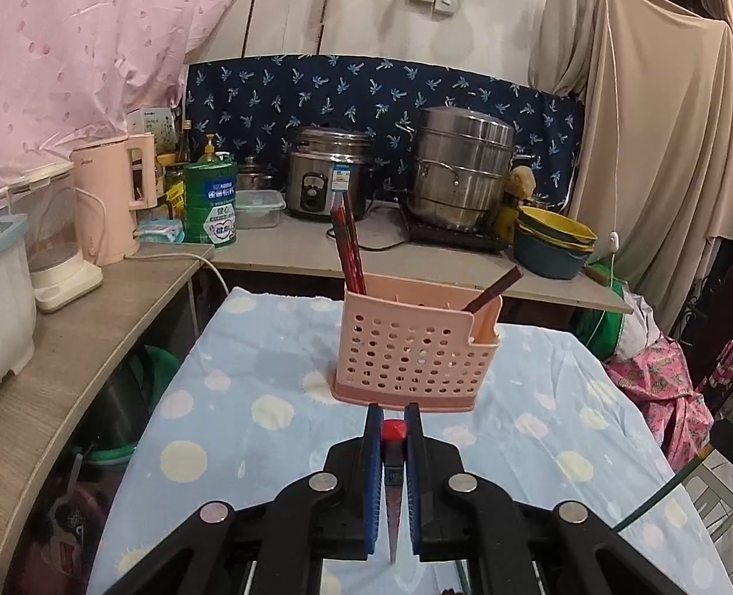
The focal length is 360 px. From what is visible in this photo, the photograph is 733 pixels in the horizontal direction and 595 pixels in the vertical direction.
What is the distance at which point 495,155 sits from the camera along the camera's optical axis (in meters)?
0.81

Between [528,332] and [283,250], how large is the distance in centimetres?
54.4

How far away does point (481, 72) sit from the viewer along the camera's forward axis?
1100 millimetres

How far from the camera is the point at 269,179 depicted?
1079 mm

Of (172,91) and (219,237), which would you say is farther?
(172,91)

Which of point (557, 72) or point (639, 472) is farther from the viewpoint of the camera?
point (557, 72)

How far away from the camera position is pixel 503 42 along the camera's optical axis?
1.03 metres

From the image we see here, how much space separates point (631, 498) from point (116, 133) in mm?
1355

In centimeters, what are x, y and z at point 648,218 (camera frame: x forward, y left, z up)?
(103.6, -107.3, 32.9)

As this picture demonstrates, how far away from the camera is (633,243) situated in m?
1.12

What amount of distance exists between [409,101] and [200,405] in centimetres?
109.3

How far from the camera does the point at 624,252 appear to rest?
1162mm

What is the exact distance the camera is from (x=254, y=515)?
0.215 feet

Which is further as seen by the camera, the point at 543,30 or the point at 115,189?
the point at 543,30

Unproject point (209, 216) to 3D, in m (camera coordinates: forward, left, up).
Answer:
(0.701, 0.338, 0.176)

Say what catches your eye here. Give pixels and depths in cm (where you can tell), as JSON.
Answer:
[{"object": "rice cooker", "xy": [325, 173], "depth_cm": 90.6}, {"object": "green tin", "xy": [211, 202], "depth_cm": 69.0}, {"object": "pink perforated utensil holder", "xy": [409, 356], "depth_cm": 38.6}, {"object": "red chopstick", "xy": [392, 431]}, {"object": "steel steamer pot", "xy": [462, 171], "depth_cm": 82.2}, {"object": "pink kettle", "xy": [114, 199], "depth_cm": 53.6}]

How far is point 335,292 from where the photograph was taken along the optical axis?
74.3 centimetres

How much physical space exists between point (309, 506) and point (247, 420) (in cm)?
33.2
